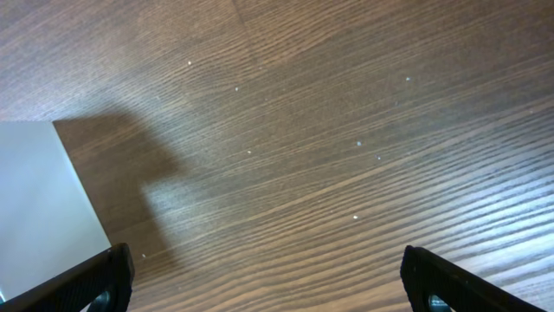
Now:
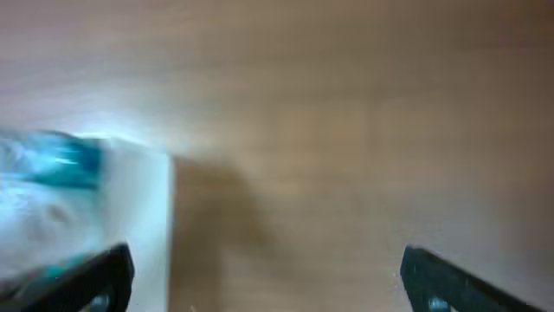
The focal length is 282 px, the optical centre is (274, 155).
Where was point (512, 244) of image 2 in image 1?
[438, 107]
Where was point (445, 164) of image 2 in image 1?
[351, 45]
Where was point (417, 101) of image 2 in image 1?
out of view
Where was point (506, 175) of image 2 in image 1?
[417, 35]
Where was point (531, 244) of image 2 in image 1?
[456, 101]
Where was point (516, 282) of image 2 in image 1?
[449, 143]
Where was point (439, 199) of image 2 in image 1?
[355, 86]
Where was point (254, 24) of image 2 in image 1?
out of view
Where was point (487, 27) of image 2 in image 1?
out of view
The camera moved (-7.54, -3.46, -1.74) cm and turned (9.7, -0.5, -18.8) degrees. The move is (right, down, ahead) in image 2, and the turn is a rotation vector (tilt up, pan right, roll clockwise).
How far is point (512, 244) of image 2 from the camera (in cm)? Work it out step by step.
Same point in image 1: (438, 107)
Lens distortion: small
Corrected for the turn = (438, 107) rotated by (-9.7, 0.5, 18.8) degrees = (441, 210)
Disparity in x = 441 - 512 = -71 px
Pixels from centre = 441 - 274 = 167 px
Depth = (focal length * move right - pixels from centre * move ahead) / disparity = (282 * (-7.54) - 167 * (-1.74)) / (-71) = (-2126.28 - (-290.58)) / (-71) = -1835.7 / (-71) = 25.9 cm
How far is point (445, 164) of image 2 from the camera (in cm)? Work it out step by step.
Same point in image 1: (351, 45)
Lens distortion: small
Corrected for the turn = (351, 45) rotated by (-9.7, 0.5, 18.8) degrees = (373, 125)
Disparity in x = 373 - 445 = -72 px
Pixels from centre = 373 - 274 = 99 px
Depth = (focal length * move right - pixels from centre * move ahead) / disparity = (282 * (-7.54) - 99 * (-1.74)) / (-72) = (-2126.28 - (-172.26)) / (-72) = -1954.02 / (-72) = 27.1 cm
